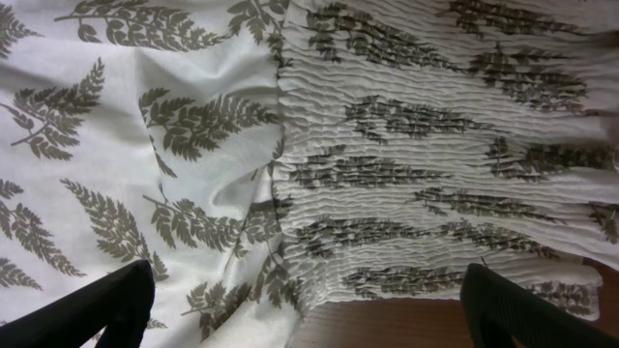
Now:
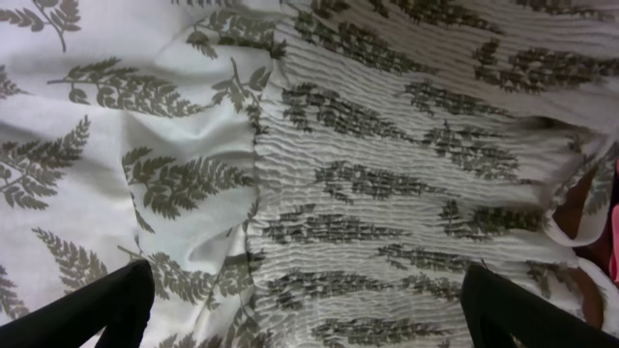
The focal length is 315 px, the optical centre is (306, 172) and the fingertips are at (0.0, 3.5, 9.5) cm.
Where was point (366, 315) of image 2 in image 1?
[401, 264]
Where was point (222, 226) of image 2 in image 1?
[247, 167]
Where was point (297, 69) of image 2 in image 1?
out of view
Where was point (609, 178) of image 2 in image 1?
out of view
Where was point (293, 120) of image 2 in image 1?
[320, 49]
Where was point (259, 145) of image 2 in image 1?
[283, 79]
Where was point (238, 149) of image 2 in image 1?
[260, 84]
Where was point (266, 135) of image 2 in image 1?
[290, 68]
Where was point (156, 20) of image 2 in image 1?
out of view
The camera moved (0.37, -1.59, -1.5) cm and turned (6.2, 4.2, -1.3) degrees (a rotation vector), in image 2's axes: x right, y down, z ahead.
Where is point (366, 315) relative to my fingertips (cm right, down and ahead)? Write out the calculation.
Same point in image 1: (401, 264)
Lens distortion: small, but the point shifts too little to triangulate reliably
Depth by eye ≈ 21.6 cm
Right of the camera = (x − centre x) × depth / focal length = (366 − 306) × 21.6 / 315 = 4.1 cm
Down from the camera = (y − centre y) × depth / focal length = (315 − 172) × 21.6 / 315 = 9.8 cm
From the fingertips = (right, down, depth) − fingertips = (4.1, 9.8, 21.6) − (0.0, 3.5, 9.5) = (4.1, 6.3, 12.1) cm
If I closed now, would that point be between the fingertips? no
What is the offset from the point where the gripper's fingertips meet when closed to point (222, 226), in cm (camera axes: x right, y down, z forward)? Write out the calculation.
Same point in image 1: (247, 167)
Lens distortion: small
Corrected for the turn = (247, 167) rotated by (-6.2, -4.2, 1.3) degrees = (222, 200)
Disparity in y = 200 − 226 = -26 px
Pixels from centre = 200 − 172 = 28 px
Depth = (focal length × move down − pixels from centre × move ahead) / disparity = (315 × (-1.59) − 28 × (-1.5)) / (-26) = (-500.85 − (-42)) / (-26) = -458.85 / (-26) = 17.6 cm
Right of the camera = (x − centre x) × depth / focal length = (222 − 306) × 17.6 / 315 = -4.7 cm
Down from the camera = (y − centre y) × depth / focal length = (226 − 172) × 17.6 / 315 = 3.0 cm
From the fingertips = (right, down, depth) − fingertips = (-4.7, 3.0, 17.6) − (0.0, 3.5, 9.5) = (-4.7, -0.5, 8.1) cm
If I closed now, would that point be between the fingertips? no
